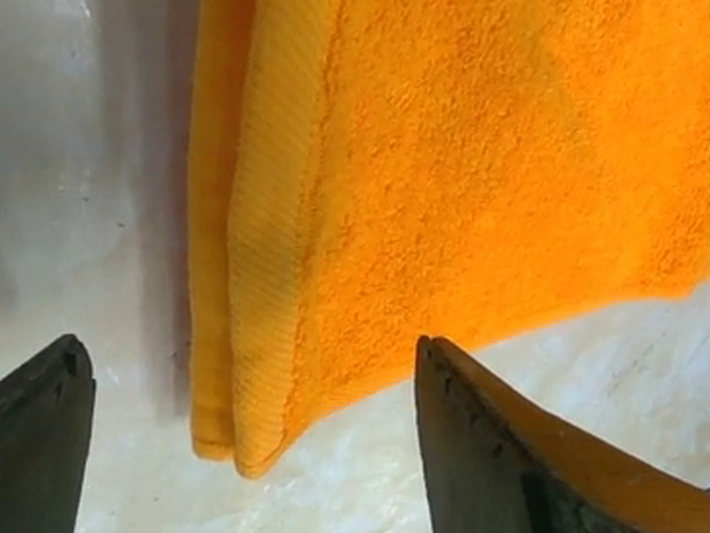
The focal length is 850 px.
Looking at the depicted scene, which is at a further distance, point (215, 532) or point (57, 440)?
point (215, 532)

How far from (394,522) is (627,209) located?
125mm

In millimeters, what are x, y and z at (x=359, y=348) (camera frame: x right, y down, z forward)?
(0, 18, 189)

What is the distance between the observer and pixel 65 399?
0.399 ft

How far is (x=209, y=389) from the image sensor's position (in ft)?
0.567

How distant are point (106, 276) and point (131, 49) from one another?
0.150ft

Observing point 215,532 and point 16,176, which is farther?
point 215,532

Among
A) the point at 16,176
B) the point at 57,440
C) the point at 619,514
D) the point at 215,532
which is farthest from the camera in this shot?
the point at 215,532

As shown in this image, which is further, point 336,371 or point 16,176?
point 336,371

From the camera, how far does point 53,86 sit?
0.137 m

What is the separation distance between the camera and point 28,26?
130 mm

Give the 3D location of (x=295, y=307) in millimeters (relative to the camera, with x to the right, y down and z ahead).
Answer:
(-12, 8, 162)

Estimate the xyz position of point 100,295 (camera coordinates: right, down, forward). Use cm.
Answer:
(-5.1, 0.6, 16.4)

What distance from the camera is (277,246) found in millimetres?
150

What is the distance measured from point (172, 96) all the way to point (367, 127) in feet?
0.119

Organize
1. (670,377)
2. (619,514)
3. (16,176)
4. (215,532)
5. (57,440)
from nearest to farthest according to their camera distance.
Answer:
(619,514)
(57,440)
(16,176)
(215,532)
(670,377)

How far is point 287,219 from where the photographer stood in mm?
147

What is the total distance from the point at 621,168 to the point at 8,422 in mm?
167

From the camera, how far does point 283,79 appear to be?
5.13 inches

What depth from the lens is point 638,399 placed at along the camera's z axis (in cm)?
34.8

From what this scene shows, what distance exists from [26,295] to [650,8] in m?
0.145

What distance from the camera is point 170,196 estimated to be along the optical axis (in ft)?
0.534

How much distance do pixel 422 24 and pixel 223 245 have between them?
5.2cm
